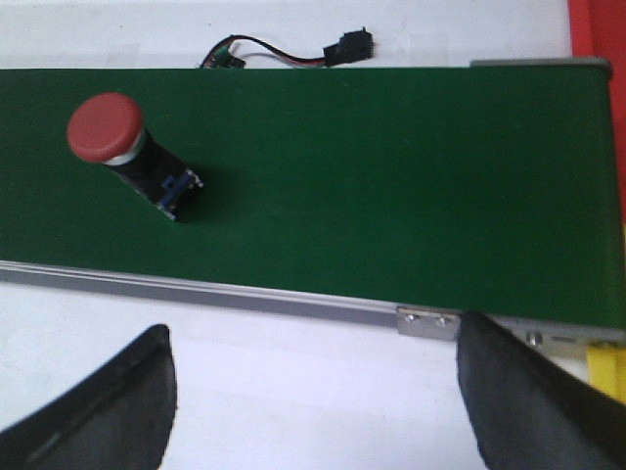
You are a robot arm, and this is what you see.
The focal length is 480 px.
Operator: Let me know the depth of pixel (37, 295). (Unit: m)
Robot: 0.381 metres
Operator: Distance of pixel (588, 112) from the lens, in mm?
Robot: 272 millimetres
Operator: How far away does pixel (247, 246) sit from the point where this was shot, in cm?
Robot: 28.1 centimetres
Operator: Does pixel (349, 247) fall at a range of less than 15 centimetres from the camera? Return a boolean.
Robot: false
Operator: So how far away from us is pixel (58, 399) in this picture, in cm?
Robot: 8.1 centimetres
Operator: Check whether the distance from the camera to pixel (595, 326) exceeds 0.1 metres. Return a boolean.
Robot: true
